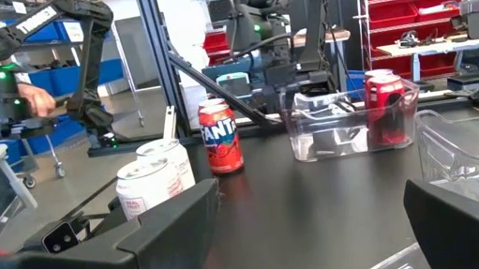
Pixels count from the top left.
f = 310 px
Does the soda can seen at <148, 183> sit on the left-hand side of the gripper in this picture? yes
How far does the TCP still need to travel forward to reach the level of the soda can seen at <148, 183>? 18.2 centimeters
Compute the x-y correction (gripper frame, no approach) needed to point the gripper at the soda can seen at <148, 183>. left 15.3 centimeters and down 10.0 centimeters
